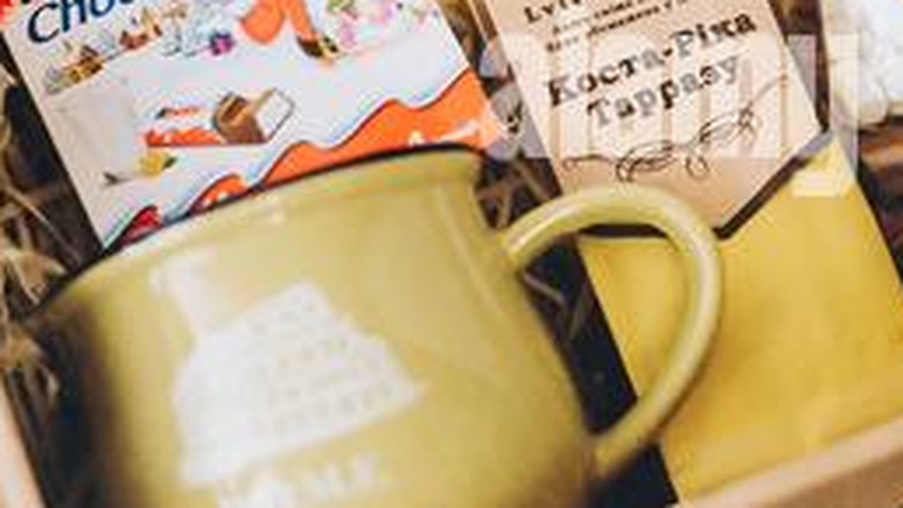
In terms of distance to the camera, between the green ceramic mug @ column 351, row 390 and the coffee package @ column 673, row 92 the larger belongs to the coffee package.
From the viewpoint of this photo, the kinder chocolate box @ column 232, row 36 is 618 mm away.
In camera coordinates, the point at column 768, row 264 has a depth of 618 mm.
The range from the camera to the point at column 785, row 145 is 624 mm.
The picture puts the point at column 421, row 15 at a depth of 622 mm.
